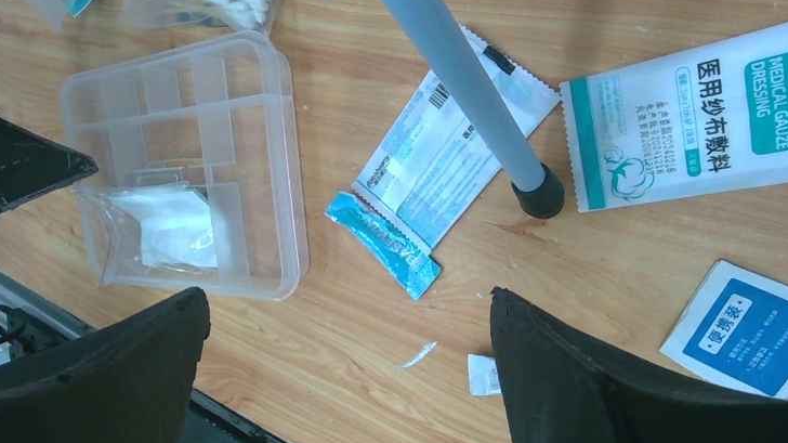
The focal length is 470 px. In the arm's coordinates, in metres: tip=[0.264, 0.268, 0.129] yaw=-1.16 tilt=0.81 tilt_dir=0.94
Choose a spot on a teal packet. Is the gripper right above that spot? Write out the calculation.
Teal packet: pixel (412, 268)
Going straight down, the gripper lands at: (453, 238)
Offset right in the picture ≈ -0.022 m
Offset up in the picture ≈ -0.019 m
Picture right, in the arm's axes = (cos(yaw), sin(yaw)) = (cos(-1.16), sin(-1.16)) = (0.399, -0.917)
Picture up, in the arm's axes = (-sin(yaw), cos(yaw)) = (0.917, 0.399)
Move = offset right × picture right + offset up × picture up = -0.022 × (0.399, -0.917) + (-0.019) × (0.917, 0.399) = (-0.026, 0.013) m
New position = tip + move = (0.264, 0.268) + (-0.026, 0.013) = (0.238, 0.281) m
Distance to move = √((-0.026)² + 0.013²) = 0.029 m
Lined up (within 0.02 m)? 0.029 ≥ 0.02, so no
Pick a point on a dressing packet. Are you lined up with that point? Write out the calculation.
Dressing packet: pixel (699, 121)
Going straight down, the gripper lands at: (453, 238)
Offset right in the picture ≈ 0.101 m
Offset up in the picture ≈ 0.057 m
Picture right, in the arm's axes = (cos(yaw), sin(yaw)) = (cos(-1.16), sin(-1.16)) = (0.399, -0.917)
Picture up, in the arm's axes = (-sin(yaw), cos(yaw)) = (0.917, 0.399)
Move = offset right × picture right + offset up × picture up = 0.101 × (0.399, -0.917) + 0.057 × (0.917, 0.399) = (0.093, -0.070) m
New position = tip + move = (0.264, 0.268) + (0.093, -0.070) = (0.357, 0.198) m
Distance to move = √(0.093² + (-0.070)²) = 0.116 m
Lined up (within 0.02 m)? 0.116 ≥ 0.02, so no
